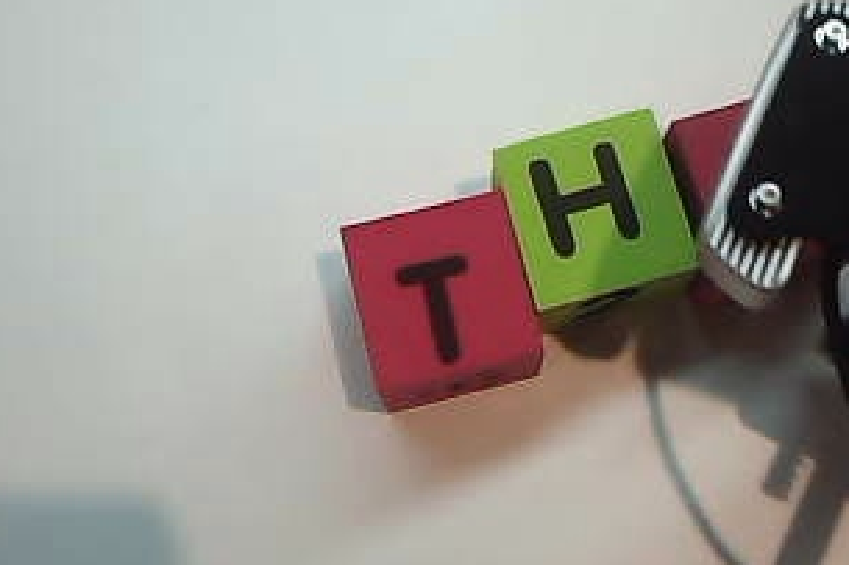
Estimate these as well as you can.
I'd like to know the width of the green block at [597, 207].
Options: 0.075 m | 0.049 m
0.049 m
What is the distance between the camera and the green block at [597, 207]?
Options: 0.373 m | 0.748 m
0.373 m
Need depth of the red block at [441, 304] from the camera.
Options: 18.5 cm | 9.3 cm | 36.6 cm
36.6 cm
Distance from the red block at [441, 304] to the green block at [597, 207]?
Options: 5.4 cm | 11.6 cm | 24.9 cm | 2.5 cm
5.4 cm
